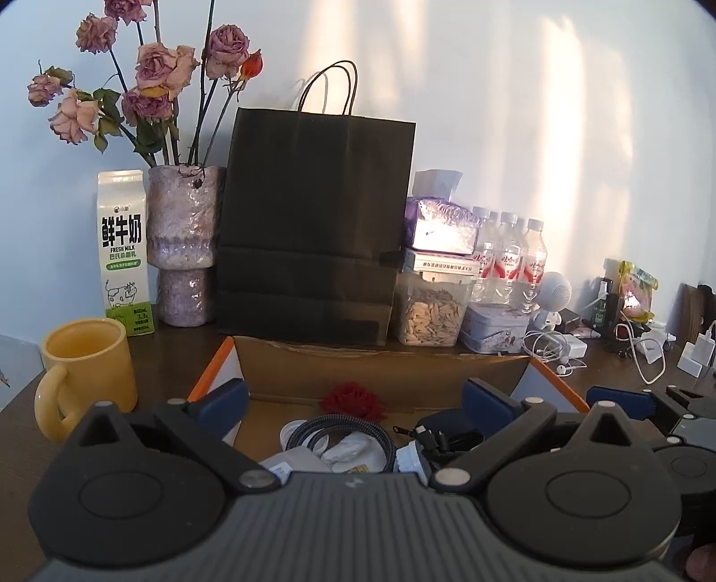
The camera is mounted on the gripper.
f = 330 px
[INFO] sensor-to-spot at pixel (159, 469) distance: 5.5 cm
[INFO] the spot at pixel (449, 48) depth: 47.9 cm
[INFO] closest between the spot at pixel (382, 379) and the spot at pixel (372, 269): the spot at pixel (382, 379)
